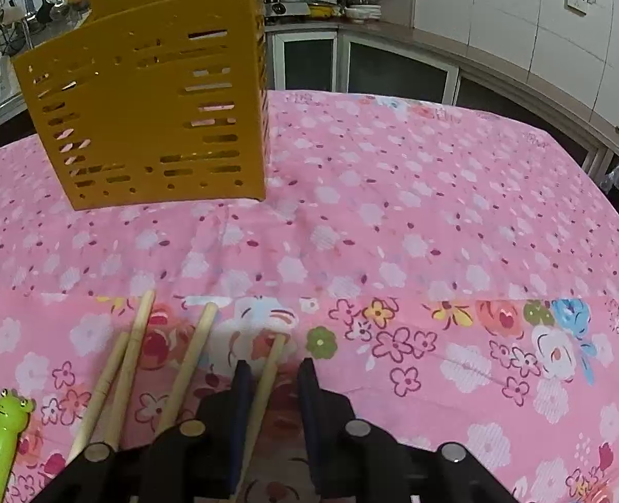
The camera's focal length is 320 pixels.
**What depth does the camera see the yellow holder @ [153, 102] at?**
14.6 cm

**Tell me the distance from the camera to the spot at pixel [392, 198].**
20.3 cm

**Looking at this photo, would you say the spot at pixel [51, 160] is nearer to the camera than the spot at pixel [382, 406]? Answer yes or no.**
No

